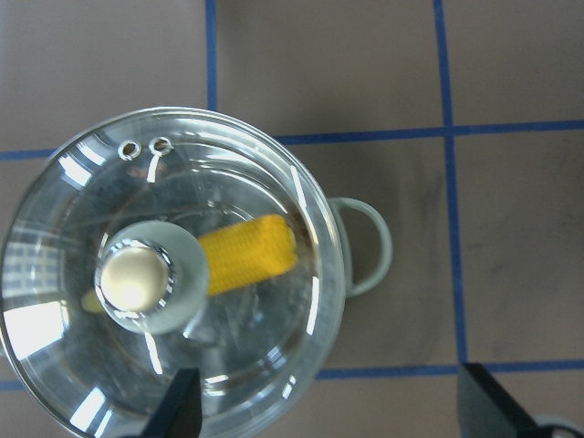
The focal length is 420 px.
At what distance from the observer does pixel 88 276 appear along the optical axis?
0.337m

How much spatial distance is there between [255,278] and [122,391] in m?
0.129

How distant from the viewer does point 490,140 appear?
0.422m

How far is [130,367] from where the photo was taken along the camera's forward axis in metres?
0.337

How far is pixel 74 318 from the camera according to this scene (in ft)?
1.050

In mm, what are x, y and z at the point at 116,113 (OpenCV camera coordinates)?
(-189, -107, 440)

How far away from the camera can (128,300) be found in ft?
0.732

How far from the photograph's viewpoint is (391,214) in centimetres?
41.9

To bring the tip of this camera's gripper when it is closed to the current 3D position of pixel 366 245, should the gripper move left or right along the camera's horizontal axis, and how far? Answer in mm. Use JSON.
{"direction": "right", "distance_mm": 57}

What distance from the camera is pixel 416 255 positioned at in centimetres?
41.4

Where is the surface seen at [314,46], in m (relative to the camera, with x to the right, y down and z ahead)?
(0.017, -0.176, 0.438)

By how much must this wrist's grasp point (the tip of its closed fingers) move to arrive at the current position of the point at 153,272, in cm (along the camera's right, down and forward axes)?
(-8.8, -3.0, 6.8)

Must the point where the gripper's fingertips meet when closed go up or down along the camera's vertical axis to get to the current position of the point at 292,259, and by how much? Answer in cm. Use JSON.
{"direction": "up", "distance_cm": 2.6}

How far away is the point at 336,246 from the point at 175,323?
0.116 m

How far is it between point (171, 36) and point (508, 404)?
17.78 inches

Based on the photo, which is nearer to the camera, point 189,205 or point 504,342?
point 189,205

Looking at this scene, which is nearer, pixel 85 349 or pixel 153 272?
pixel 153 272

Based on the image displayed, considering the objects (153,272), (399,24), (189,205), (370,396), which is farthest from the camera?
(399,24)

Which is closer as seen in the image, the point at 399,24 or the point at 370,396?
the point at 370,396

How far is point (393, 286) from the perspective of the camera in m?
0.412

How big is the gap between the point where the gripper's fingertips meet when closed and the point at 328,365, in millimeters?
262

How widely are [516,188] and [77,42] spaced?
481mm

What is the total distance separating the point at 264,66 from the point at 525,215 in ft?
0.992

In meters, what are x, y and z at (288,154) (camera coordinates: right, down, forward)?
(-0.006, -0.043, 0.292)

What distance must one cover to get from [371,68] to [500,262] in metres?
0.232

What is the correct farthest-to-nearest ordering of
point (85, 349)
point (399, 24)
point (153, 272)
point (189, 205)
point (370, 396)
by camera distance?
point (399, 24), point (370, 396), point (189, 205), point (85, 349), point (153, 272)

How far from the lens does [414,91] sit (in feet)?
1.408
